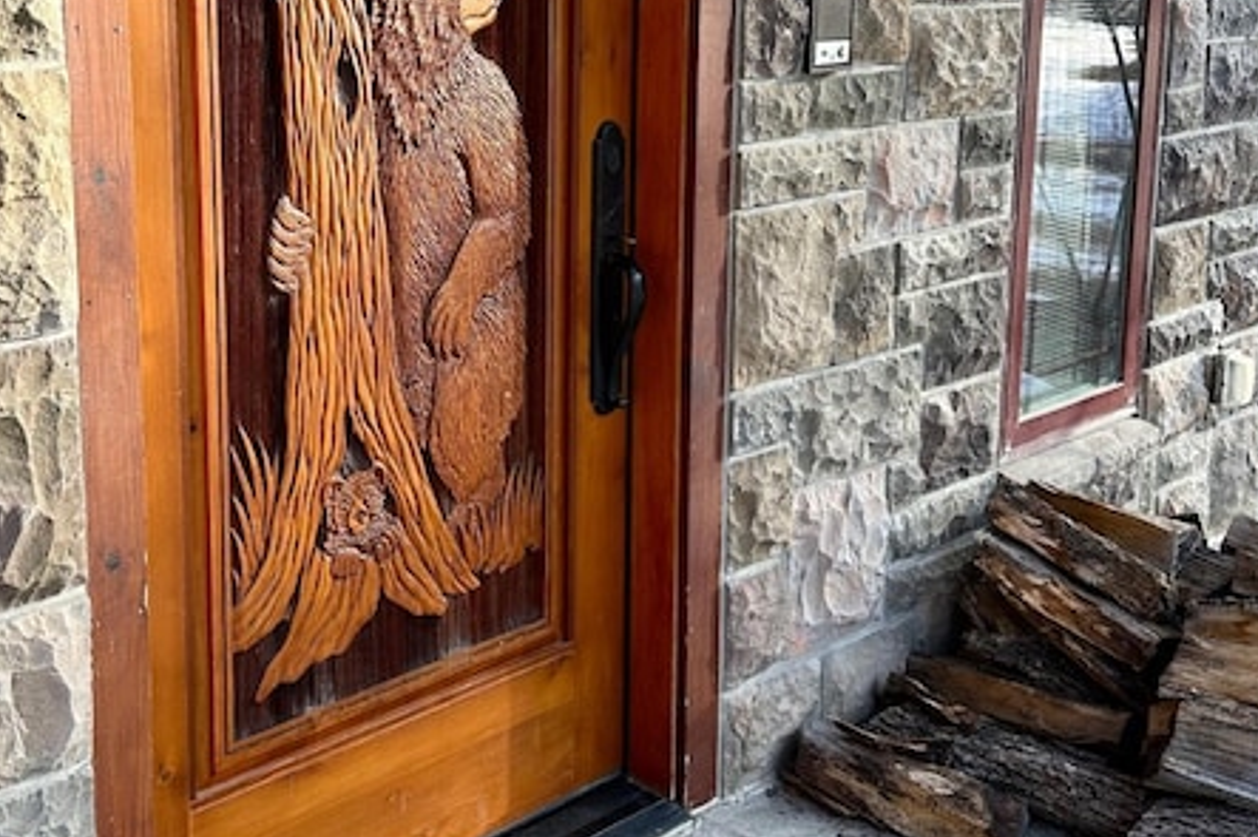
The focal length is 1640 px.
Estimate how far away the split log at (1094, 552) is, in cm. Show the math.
Edge pixels: (985, 511), (1178, 584)
True size ≈ 36.1 cm
Apparent size = √((1178 − 985)² + (584 − 511)²) = 206 px
Distance = focal length × true size / apparent size = 1640 × 36.1 / 206 = 287.4 cm
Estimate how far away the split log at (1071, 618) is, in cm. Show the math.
Edge pixels: (972, 570), (1157, 673)
True size ≈ 35.6 cm
Apparent size = √((1157 − 972)² + (673 − 570)²) = 212 px
Distance = focal length × true size / apparent size = 1640 × 35.6 / 212 = 275.4 cm
